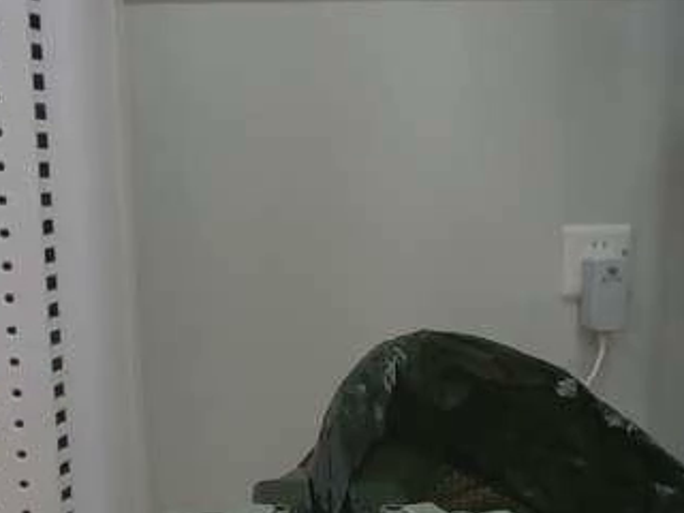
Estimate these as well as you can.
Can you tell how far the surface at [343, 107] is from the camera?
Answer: 0.948 m or so.
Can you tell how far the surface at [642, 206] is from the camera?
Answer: 1.023 m or so.
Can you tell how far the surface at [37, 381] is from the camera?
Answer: 0.409 m or so.
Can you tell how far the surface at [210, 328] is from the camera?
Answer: 0.952 m or so.
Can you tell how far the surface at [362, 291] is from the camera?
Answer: 0.977 m or so.
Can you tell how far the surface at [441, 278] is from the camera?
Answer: 0.992 m or so.
